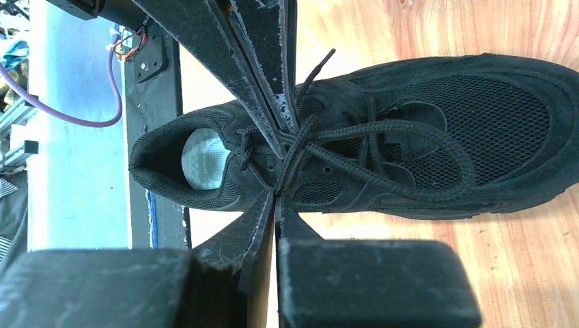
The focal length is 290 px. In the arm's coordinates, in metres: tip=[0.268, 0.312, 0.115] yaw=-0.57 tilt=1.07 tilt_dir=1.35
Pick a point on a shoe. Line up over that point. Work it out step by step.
Shoe: at (437, 138)
Spot straight below the gripper: (348, 195)
Offset right in the image ≈ 0.073 m
Offset up in the image ≈ 0.027 m
Image right, in the arm's axes = (cos(yaw), sin(yaw)) = (cos(-0.57), sin(-0.57)) = (0.842, -0.540)
Image up, in the arm's axes = (-sin(yaw), cos(yaw)) = (0.540, 0.842)
Move = offset right × image right + offset up × image up = 0.073 × (0.842, -0.540) + 0.027 × (0.540, 0.842) = (0.076, -0.017) m
Goal = tip + move = (0.268, 0.312) + (0.076, -0.017) = (0.344, 0.295) m
Length of the move = √(0.076² + (-0.017)²) = 0.078 m
Lined up before moving (within 0.02 m)? 0.078 ≥ 0.02, so no
